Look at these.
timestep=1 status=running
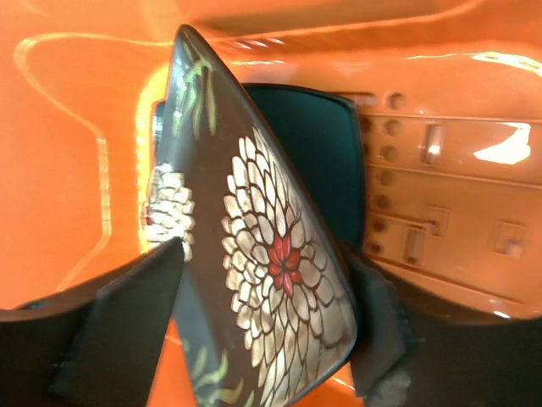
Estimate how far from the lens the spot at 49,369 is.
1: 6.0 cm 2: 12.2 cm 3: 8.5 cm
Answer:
1
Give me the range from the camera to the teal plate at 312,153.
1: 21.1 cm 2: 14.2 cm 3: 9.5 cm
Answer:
1
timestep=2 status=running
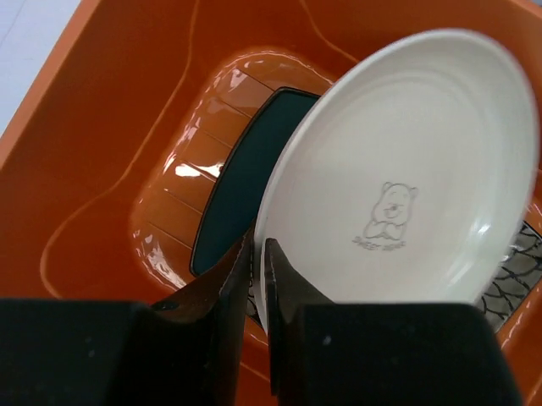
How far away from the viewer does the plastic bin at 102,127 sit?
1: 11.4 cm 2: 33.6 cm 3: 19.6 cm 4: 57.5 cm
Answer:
3
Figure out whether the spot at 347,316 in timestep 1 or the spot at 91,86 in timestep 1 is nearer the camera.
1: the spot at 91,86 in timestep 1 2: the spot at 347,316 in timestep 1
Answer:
2
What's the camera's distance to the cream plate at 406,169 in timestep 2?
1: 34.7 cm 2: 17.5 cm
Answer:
2
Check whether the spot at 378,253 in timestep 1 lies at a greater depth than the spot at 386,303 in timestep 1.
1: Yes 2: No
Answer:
1
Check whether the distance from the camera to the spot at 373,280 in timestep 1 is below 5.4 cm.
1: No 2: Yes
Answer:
1
